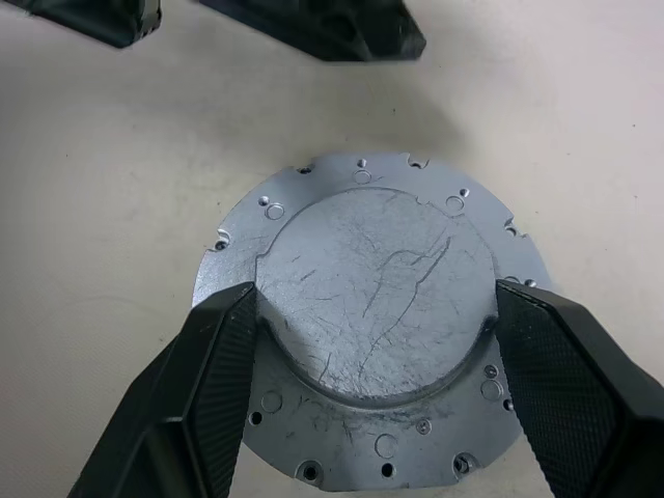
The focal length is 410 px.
1. nearer the camera? point [293, 382] or point [100, 211]
Going with point [293, 382].
2. What's the distance between point [100, 211] and point [391, 424]?
My estimate is 119 mm.
3. depth from camera for point [379, 132]
Approximately 157 mm.
4. Taking depth into account, what's the distance between point [391, 168] and point [225, 321]?
Approximately 66 mm.
5. Quick one: depth of point [391, 424]?
It's 88 mm away.
6. What's the range from the camera to point [391, 168]?
Roughly 118 mm from the viewpoint.
